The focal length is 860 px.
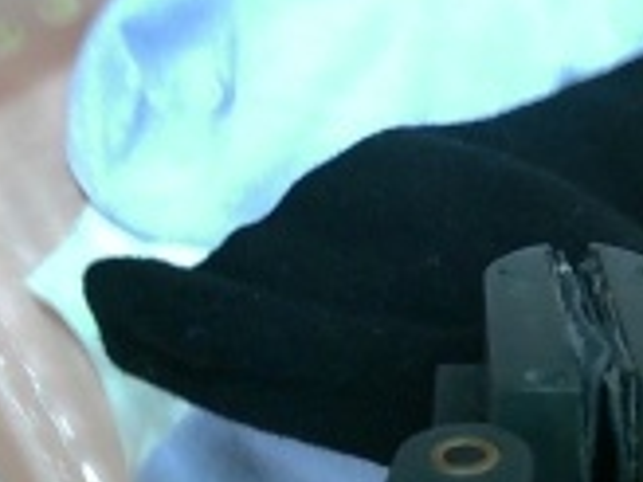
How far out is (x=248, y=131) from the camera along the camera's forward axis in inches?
8.25

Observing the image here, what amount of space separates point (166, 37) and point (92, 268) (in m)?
0.06

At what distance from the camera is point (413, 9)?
0.686 ft

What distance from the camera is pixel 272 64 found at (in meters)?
0.21

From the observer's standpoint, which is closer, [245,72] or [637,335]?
[637,335]

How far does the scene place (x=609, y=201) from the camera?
0.570 ft

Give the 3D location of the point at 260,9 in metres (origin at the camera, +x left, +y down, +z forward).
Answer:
(0.013, -0.056, 0.216)

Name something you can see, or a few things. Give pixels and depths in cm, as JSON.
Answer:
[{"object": "black fabric garment", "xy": [515, 182], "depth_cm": 16.8}]

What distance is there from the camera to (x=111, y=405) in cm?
19.7

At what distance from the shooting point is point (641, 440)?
0.07 metres

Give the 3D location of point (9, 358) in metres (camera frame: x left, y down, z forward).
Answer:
(0.068, 0.027, 0.209)

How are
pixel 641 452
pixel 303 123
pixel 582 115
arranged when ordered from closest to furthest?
pixel 641 452 < pixel 582 115 < pixel 303 123

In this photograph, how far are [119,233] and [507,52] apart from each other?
99 millimetres

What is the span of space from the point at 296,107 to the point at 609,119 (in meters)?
0.07

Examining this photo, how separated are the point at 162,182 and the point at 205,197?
0.036ft

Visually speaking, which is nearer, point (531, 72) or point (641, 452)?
point (641, 452)

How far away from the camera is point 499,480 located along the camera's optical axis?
0.215ft

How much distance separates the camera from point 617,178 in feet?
0.58
